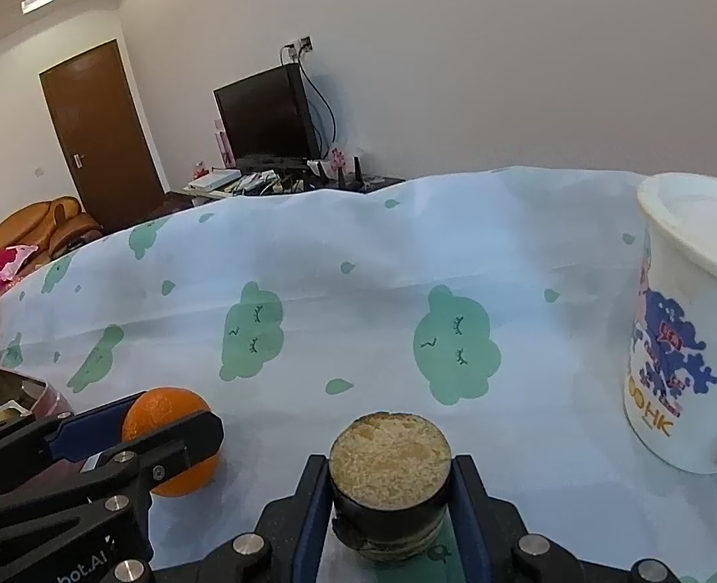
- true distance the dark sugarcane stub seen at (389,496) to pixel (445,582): 48 millimeters
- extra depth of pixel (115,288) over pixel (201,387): 76 millimeters
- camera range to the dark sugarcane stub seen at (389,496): 94 millimeters
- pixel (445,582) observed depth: 106 millimeters
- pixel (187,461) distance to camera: 124 millimeters
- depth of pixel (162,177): 3929 millimeters
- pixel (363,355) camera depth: 212 millimeters
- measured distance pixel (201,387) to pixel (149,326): 90 millimeters
